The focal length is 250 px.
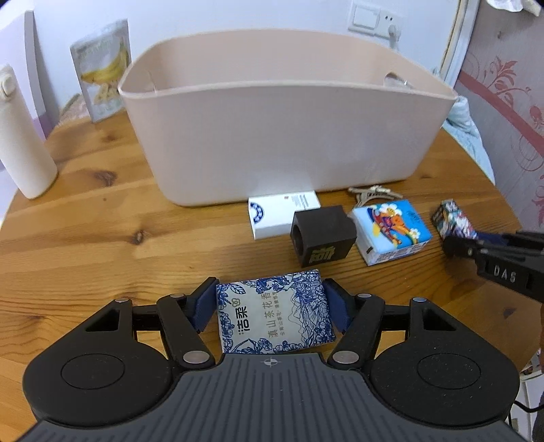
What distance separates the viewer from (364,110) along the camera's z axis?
0.153 metres

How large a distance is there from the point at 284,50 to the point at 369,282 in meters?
0.295

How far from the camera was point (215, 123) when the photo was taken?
0.144 m

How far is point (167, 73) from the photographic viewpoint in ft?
0.829

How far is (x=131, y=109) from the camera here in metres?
0.131

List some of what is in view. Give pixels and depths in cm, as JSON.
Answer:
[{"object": "blue-and-white tissue pack", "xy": [275, 314], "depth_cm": 12.4}, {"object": "black cube", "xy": [321, 234], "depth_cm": 17.5}, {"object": "wooden table", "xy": [85, 231], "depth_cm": 20.1}, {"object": "large beige bin", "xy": [282, 125], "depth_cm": 15.5}, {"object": "blue cartoon tissue pack", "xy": [391, 229], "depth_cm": 19.0}, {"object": "banana snack bag", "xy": [102, 68], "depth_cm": 27.3}]

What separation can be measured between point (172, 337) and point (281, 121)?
0.442ft

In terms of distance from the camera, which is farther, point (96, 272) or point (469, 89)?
point (469, 89)

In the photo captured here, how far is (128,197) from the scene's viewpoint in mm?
229

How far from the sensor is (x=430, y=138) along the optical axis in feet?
0.641

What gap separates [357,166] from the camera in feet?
0.674

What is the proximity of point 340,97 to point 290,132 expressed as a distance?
0.134 feet

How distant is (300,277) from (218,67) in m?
0.283

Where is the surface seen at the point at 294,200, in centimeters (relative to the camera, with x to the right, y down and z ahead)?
(2.0, -1.9, 21.3)

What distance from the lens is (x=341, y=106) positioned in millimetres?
148

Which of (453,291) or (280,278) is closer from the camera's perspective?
(280,278)

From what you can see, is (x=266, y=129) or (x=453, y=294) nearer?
(x=266, y=129)

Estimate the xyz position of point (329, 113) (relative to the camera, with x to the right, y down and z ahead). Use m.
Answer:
(0.038, -0.071, 0.152)
